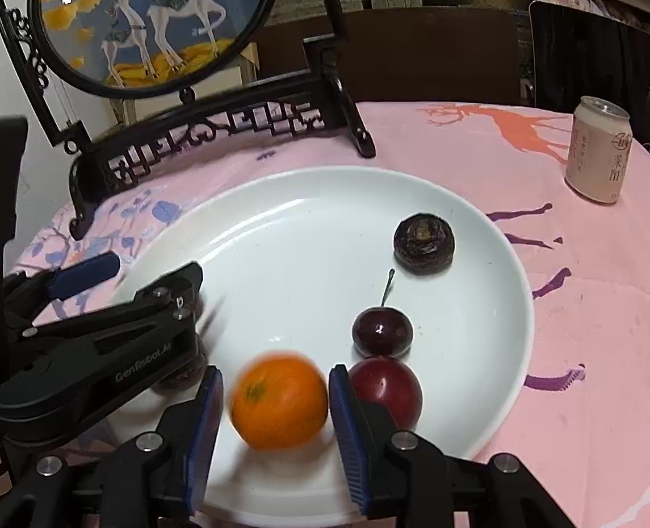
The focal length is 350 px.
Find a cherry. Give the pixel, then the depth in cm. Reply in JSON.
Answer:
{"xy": [381, 332], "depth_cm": 16.3}

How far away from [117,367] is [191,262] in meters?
0.164

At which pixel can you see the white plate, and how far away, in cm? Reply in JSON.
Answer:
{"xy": [312, 235], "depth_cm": 26.6}

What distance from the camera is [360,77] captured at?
0.970 m

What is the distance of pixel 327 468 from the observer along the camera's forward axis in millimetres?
136

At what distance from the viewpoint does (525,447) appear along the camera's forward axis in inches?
5.18

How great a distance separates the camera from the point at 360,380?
0.439 feet

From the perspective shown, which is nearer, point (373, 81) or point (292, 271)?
point (292, 271)

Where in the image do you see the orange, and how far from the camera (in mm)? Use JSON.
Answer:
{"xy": [279, 401], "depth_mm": 107}

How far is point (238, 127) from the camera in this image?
0.408m

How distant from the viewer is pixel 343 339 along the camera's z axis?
194mm

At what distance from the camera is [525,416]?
143 mm

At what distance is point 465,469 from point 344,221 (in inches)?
8.46

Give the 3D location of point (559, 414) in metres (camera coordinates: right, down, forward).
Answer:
(0.124, 0.073, 0.138)

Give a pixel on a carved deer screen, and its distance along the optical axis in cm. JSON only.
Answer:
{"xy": [153, 2], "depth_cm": 27.9}

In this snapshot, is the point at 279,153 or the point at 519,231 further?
the point at 279,153

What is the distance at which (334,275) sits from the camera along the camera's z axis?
0.765ft

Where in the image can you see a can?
(599, 158)

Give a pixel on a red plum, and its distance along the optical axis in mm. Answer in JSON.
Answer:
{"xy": [389, 391], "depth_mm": 128}

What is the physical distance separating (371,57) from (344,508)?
1.095 metres

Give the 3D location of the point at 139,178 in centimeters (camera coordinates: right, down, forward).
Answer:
(-24.7, -12.1, 41.9)

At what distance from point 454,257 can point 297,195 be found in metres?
0.135

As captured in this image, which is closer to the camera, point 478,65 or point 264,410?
point 264,410
